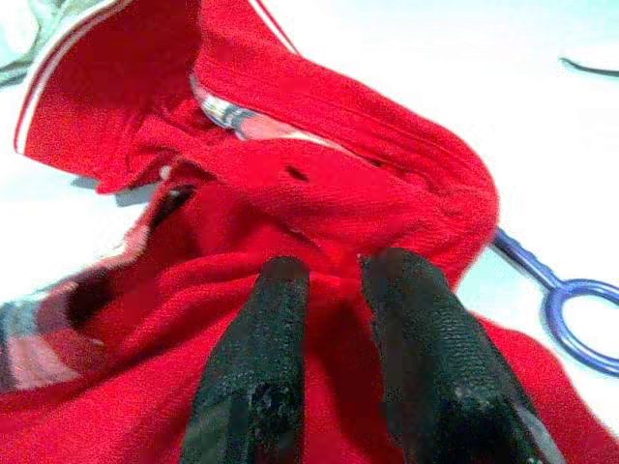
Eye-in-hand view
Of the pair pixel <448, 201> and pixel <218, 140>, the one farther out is pixel <218, 140>.
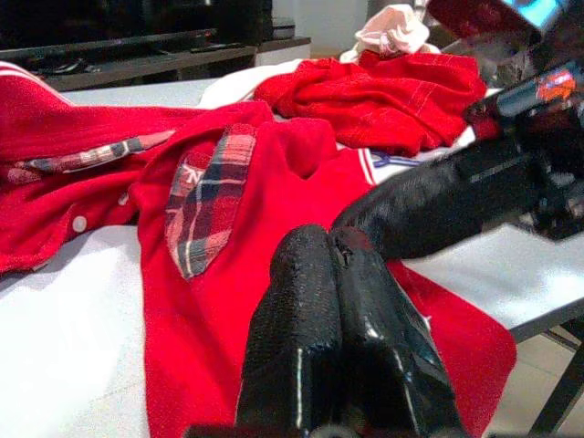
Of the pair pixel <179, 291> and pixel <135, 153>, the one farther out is pixel <135, 153>.
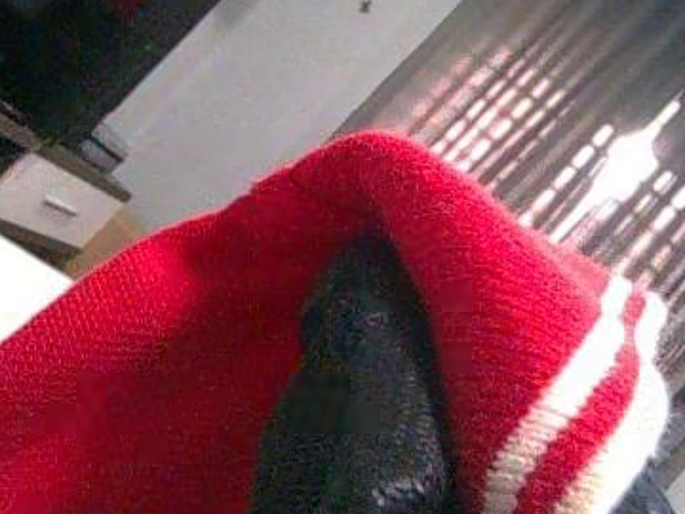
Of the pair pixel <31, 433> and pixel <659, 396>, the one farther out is pixel <31, 433>.
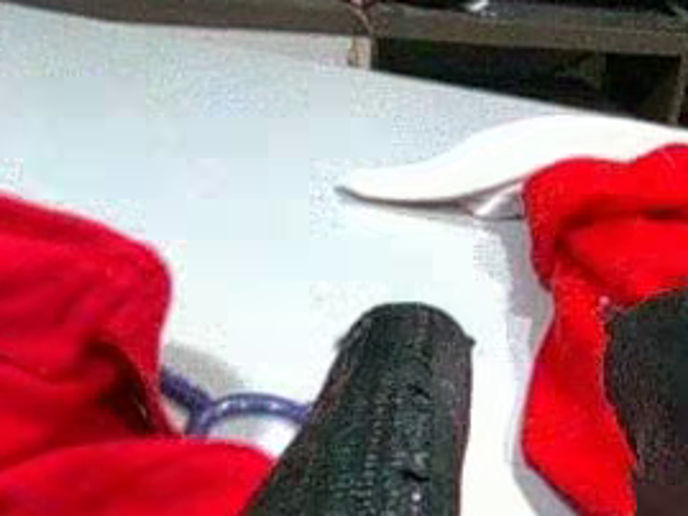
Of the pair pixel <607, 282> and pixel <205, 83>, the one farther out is pixel <205, 83>.
